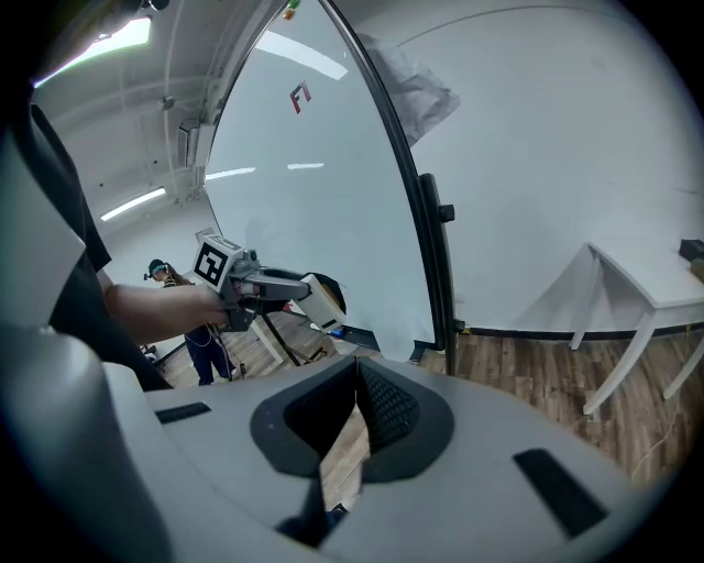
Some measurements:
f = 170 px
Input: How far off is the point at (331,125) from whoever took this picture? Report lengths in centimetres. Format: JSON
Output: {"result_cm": 22.5}
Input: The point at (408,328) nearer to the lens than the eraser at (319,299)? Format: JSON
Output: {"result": false}
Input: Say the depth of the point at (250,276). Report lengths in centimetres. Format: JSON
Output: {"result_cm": 23.5}
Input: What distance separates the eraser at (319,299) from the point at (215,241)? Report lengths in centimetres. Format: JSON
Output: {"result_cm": 19.2}
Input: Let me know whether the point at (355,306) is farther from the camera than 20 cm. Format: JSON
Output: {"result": true}
